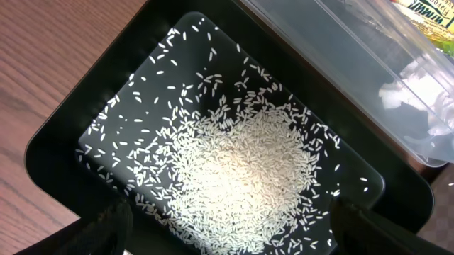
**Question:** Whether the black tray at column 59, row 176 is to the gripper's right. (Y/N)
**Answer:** N.

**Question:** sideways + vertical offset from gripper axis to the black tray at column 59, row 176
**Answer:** Left by 14.0 centimeters, down by 4.7 centimeters.

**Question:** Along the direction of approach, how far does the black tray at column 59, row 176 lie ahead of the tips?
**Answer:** 8.2 centimeters.

